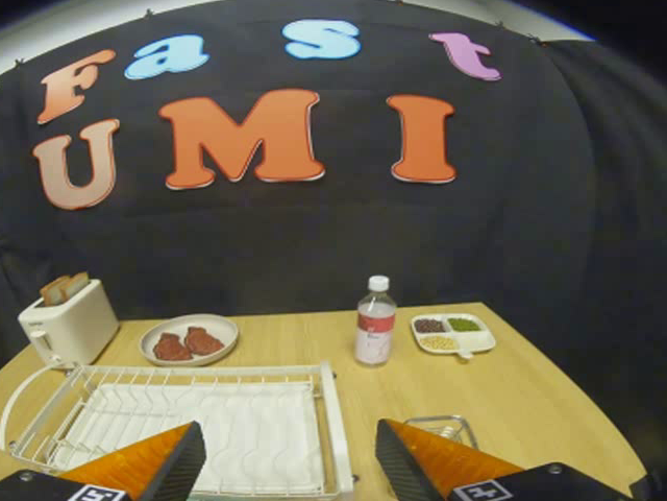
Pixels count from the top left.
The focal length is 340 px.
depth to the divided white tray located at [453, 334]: 24.2 inches
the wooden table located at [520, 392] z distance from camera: 17.4 inches
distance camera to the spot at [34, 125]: 24.2 inches
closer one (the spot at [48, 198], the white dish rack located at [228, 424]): the white dish rack located at [228, 424]
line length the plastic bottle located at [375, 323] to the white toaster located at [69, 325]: 21.3 inches
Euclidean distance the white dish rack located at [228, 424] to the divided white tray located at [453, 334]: 17.7 inches
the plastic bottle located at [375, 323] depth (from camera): 19.9 inches
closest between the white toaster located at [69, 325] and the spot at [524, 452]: the spot at [524, 452]
